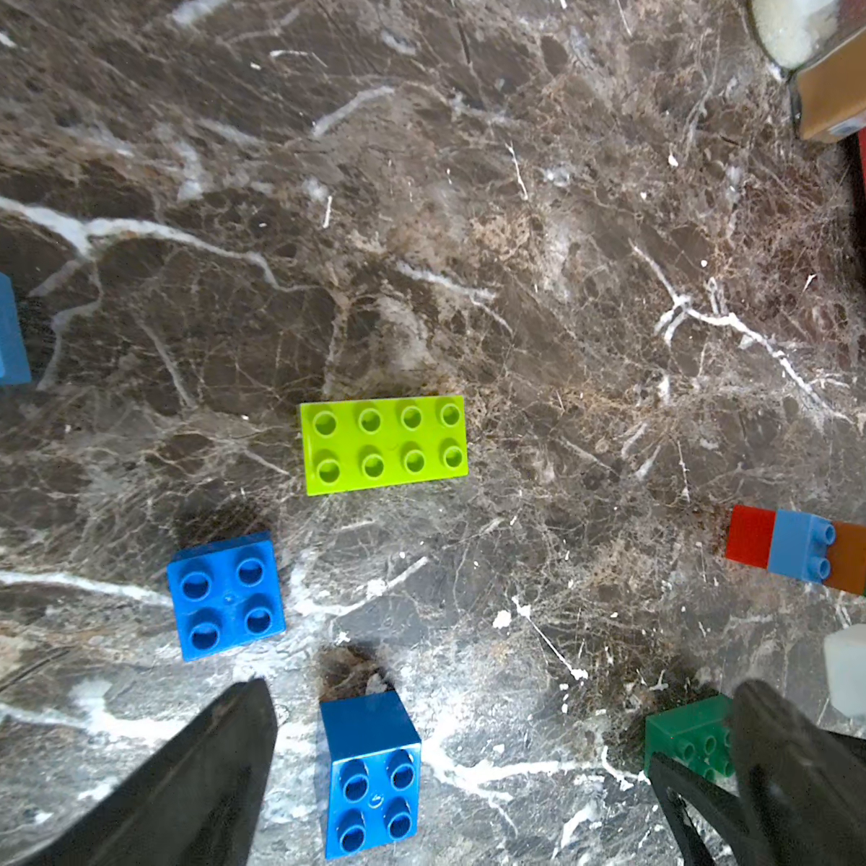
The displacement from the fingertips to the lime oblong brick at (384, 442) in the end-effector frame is 43 mm to the left, 1 mm up and 103 mm forward.
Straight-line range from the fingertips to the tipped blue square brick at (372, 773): 103 mm.
